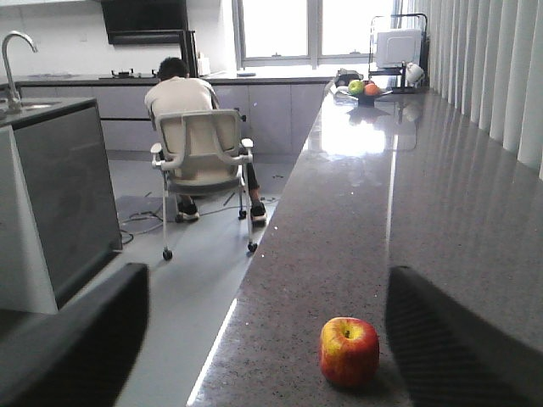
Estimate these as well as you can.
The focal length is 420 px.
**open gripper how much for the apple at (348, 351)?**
0.07 m.

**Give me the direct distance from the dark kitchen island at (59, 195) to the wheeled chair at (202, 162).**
0.72 m.

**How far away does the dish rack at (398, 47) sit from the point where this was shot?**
2.99 m.

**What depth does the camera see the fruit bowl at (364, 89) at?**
2.26 m.

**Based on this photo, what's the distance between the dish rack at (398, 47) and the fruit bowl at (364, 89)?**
0.96 m.

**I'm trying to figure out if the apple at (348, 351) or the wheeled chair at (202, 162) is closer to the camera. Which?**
The apple.

